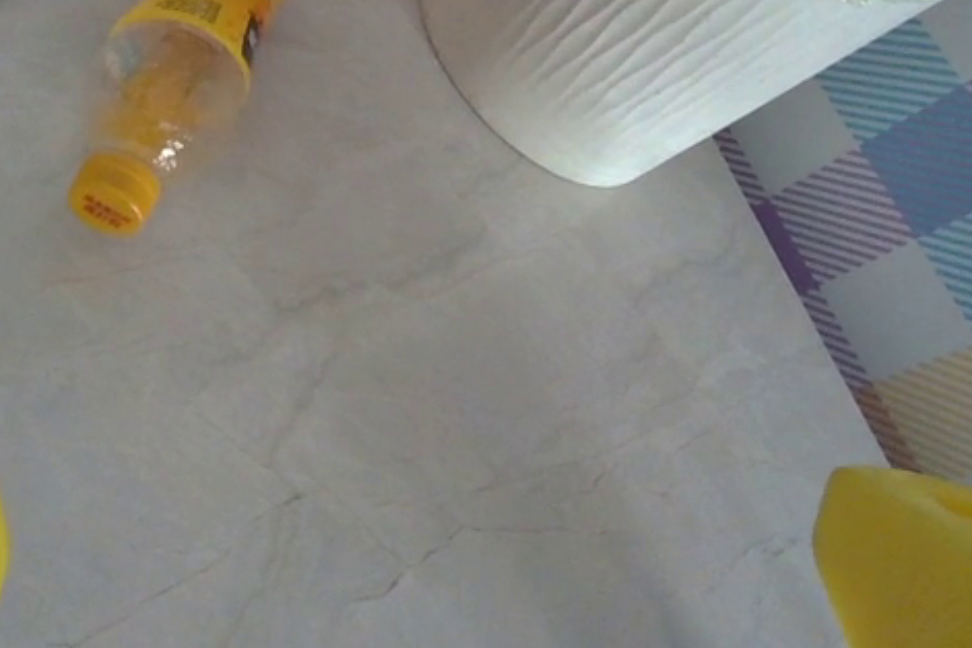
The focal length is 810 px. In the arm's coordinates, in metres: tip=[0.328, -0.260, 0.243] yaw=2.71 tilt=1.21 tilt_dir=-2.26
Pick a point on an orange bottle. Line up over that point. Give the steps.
Orange bottle: pixel (178, 50)
Where the gripper would land: below the image
Error right in the image ≈ -0.006 m
Error up in the image ≈ 0.232 m
Image right, in the arm's axes = (cos(yaw), sin(yaw)) = (cos(2.71), sin(2.71)) = (-0.908, 0.418)
Image up, in the arm's axes = (-sin(yaw), cos(yaw)) = (-0.418, -0.908)
Move = error right × image right + error up × image up = -0.006 × (-0.908, 0.418) + 0.232 × (-0.418, -0.908) = (-0.092, -0.213) m
Goal = tip + move = (0.328, -0.260) + (-0.092, -0.213) = (0.236, -0.473) m
Distance to move = √((-0.092)² + (-0.213)²) = 0.232 m
Lined up before moving (within 0.02 m)? 0.232 ≥ 0.02, so no
